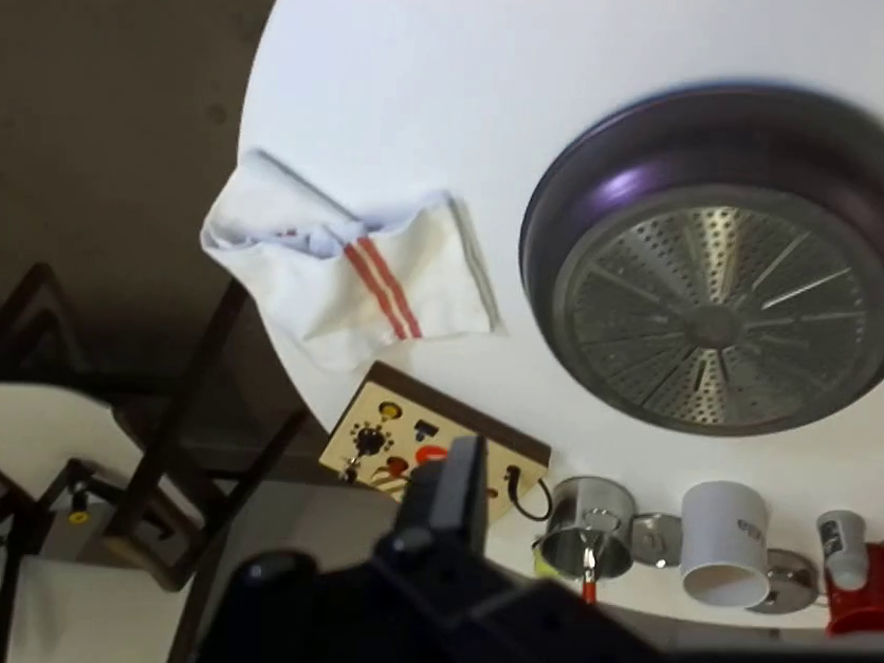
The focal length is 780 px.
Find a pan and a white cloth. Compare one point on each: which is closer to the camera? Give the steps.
Pan: pixel (739, 256), depth ≈ 50.7 cm
White cloth: pixel (358, 284), depth ≈ 61.9 cm
Compare the depths: 50.7 < 61.9
Answer: pan
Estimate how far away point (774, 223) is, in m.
0.48
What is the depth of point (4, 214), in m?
1.62
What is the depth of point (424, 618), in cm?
10.0
